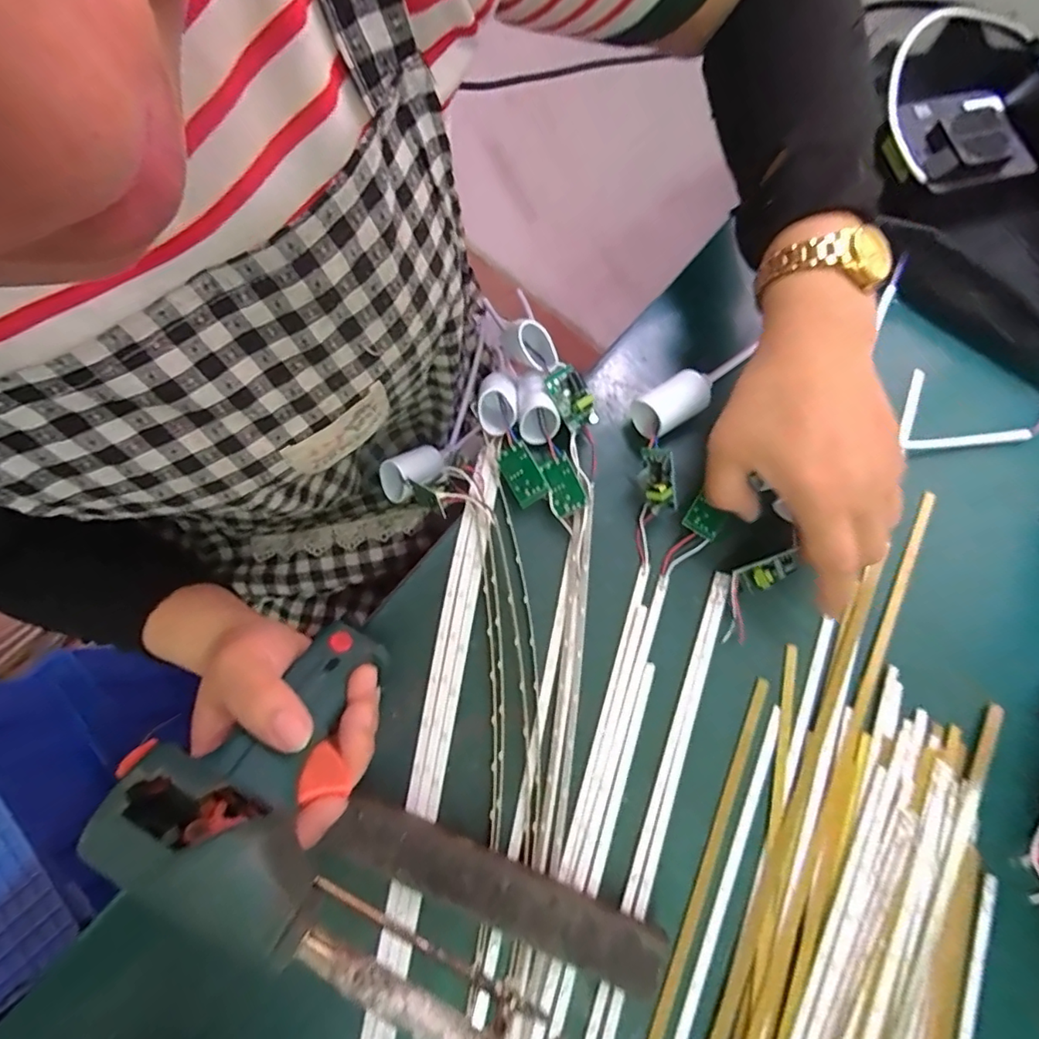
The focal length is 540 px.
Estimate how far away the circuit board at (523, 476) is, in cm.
33.4
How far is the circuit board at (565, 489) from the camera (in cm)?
33.0
